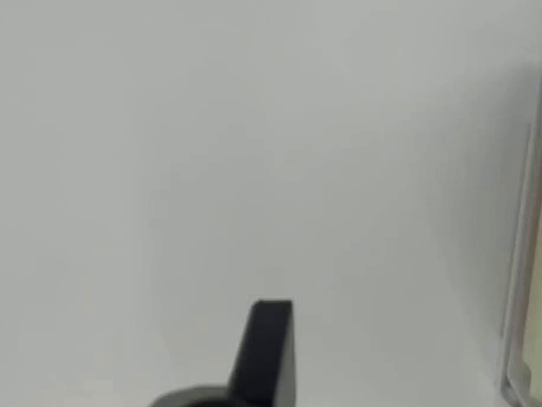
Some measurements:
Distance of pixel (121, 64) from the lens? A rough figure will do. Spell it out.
Two hundred sixty millimetres
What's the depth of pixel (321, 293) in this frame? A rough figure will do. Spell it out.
Two hundred eighty millimetres
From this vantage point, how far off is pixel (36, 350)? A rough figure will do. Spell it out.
Two hundred seventy-two millimetres
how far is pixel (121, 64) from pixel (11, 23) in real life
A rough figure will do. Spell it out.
Thirty-two millimetres
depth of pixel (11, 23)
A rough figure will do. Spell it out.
Two hundred fifty-five millimetres
